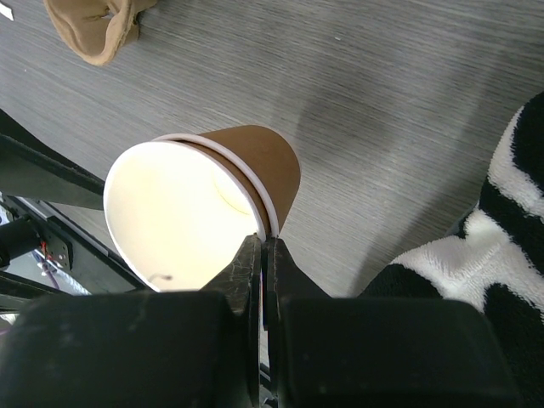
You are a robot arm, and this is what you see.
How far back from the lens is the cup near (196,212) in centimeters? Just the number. 19.6
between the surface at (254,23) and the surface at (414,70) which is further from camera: surface at (254,23)
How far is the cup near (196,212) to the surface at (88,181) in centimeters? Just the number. 5.9
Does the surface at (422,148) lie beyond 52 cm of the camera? No
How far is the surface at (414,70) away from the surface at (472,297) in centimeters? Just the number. 14.5
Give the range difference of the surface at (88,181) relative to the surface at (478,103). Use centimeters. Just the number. -4.1
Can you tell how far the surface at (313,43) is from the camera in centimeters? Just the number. 24.0
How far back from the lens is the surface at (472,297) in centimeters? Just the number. 14.6
